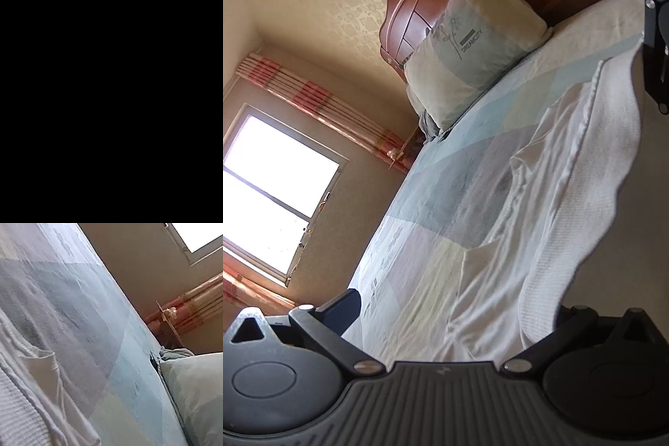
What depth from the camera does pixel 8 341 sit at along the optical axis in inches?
12.26

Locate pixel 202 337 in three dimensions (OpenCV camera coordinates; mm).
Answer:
(710, 20, 2411)

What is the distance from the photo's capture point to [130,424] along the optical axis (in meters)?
0.491

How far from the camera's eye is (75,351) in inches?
18.47

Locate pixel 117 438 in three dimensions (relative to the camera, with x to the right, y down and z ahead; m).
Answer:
(0.006, 0.141, 0.415)

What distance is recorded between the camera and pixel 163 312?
202.7 centimetres

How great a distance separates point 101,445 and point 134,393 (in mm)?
258

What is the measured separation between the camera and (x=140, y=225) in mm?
2354

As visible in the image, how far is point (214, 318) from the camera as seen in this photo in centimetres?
236.1

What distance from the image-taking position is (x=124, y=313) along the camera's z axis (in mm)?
1125

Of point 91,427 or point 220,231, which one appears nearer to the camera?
point 91,427

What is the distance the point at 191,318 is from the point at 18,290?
2.033 meters

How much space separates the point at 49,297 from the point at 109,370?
0.539 ft

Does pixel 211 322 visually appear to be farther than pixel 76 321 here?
Yes

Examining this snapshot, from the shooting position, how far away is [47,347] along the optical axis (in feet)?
1.305

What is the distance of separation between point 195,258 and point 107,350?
6.578 feet

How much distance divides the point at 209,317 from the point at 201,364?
4.717ft

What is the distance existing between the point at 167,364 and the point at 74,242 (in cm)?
52.4

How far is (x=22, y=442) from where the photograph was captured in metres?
0.099

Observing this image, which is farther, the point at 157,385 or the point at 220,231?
the point at 220,231

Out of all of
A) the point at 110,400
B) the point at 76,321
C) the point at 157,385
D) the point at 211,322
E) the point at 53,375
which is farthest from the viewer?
the point at 211,322

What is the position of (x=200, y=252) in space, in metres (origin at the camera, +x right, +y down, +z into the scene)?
(0.698, -0.657, 2.402)

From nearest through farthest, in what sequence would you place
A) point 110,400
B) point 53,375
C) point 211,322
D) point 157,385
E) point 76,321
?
point 53,375 → point 110,400 → point 76,321 → point 157,385 → point 211,322
